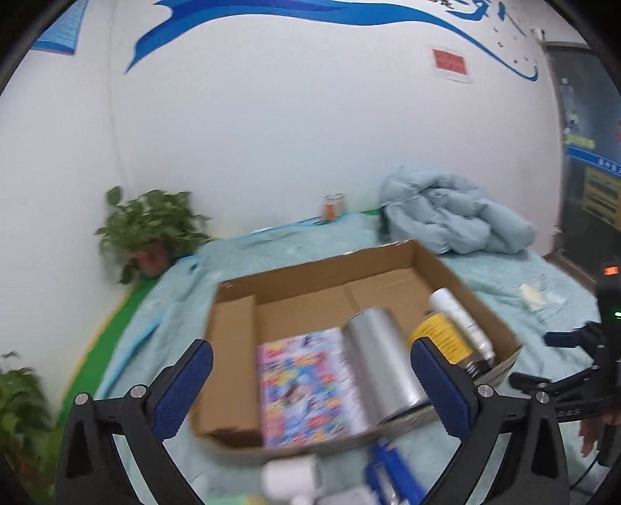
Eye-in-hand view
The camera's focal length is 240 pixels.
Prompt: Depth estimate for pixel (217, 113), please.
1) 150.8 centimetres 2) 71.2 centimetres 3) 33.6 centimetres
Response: 2

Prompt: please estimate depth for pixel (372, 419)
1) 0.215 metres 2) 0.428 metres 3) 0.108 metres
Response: 1

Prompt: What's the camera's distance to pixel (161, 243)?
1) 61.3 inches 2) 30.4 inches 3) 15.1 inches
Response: 2

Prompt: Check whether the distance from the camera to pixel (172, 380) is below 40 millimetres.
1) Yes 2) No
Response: 2

